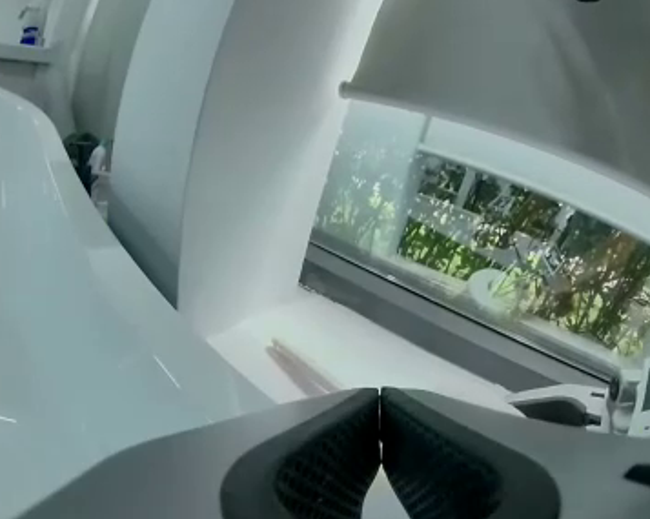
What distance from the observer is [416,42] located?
268mm

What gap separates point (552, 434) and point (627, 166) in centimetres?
32.2

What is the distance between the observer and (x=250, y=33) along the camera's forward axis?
19.7 centimetres

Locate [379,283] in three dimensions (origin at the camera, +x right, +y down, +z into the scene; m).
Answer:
(0.095, 0.042, 0.477)

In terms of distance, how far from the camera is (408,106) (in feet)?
0.931

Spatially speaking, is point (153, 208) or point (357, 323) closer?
point (153, 208)

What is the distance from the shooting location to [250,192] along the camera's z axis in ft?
0.946

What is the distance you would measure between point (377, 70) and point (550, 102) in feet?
0.683

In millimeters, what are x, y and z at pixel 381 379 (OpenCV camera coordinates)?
(67, 153, 325)

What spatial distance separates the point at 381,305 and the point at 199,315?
0.264 meters

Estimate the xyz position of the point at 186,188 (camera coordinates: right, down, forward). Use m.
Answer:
(-0.122, -0.061, 0.231)

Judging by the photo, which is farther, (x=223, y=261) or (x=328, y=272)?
(x=328, y=272)

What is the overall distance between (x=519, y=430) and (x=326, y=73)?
0.358m

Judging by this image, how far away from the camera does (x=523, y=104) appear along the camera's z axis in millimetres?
225

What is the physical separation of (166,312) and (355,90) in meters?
0.311

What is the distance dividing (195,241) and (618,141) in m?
0.454

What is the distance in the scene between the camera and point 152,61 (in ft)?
0.873

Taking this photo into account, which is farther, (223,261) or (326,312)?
(326,312)

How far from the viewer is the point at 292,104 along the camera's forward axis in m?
0.275

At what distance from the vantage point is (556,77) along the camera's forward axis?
0.660ft

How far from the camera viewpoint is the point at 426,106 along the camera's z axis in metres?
0.275
